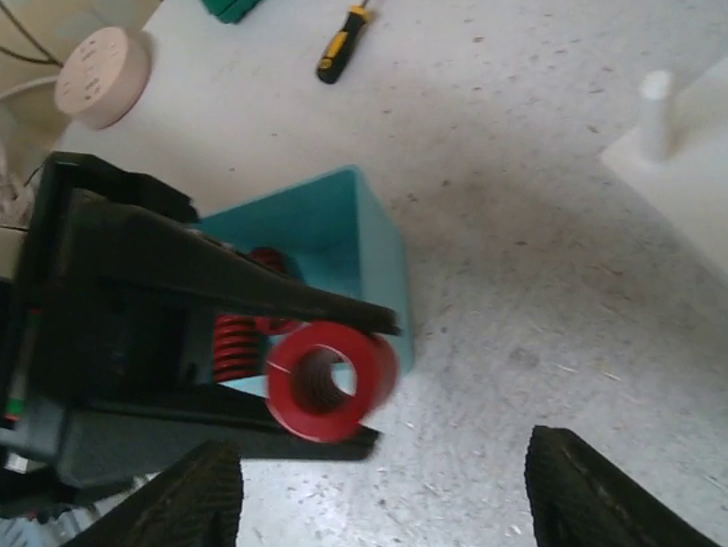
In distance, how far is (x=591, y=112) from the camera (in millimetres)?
298

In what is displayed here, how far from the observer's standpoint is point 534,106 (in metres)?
0.315

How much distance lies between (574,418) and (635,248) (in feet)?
0.304

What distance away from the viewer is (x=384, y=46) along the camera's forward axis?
0.384 meters

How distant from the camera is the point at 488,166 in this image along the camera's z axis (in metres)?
0.316

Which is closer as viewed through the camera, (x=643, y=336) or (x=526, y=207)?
(x=643, y=336)

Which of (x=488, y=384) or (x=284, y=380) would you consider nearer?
(x=284, y=380)

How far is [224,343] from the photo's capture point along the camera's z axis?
31.2cm

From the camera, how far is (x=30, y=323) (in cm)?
14.2

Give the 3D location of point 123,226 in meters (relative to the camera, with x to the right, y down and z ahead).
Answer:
(-0.063, -0.012, 0.136)

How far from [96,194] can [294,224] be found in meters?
0.174

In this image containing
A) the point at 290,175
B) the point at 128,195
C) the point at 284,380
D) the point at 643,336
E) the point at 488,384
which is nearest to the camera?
the point at 284,380

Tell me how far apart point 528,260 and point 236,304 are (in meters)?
0.193

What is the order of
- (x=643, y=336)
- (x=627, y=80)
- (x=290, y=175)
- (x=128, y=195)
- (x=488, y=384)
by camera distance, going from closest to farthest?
(x=128, y=195) → (x=643, y=336) → (x=488, y=384) → (x=627, y=80) → (x=290, y=175)

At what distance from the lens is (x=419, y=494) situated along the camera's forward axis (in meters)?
0.270

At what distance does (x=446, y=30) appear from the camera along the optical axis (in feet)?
1.195

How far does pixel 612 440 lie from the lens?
9.48 inches

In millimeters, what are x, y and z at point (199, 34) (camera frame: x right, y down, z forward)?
(-157, -228, 494)

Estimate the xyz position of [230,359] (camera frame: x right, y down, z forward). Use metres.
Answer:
(-0.081, 0.052, 0.314)

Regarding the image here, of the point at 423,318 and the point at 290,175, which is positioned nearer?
the point at 423,318

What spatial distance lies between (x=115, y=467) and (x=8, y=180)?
53.4 cm

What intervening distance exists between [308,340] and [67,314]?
65mm

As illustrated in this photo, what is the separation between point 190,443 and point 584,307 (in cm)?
20.6
